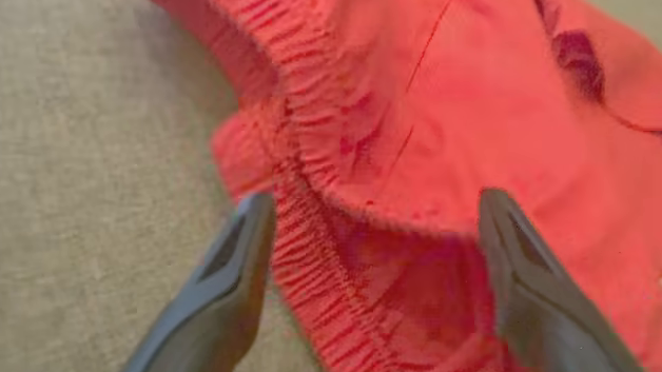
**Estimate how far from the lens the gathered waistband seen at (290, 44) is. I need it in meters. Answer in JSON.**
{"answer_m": 0.134}

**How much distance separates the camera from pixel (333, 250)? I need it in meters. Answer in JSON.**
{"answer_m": 0.136}

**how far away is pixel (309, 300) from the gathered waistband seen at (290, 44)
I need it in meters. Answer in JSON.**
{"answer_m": 0.066}

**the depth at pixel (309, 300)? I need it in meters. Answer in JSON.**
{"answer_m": 0.136}

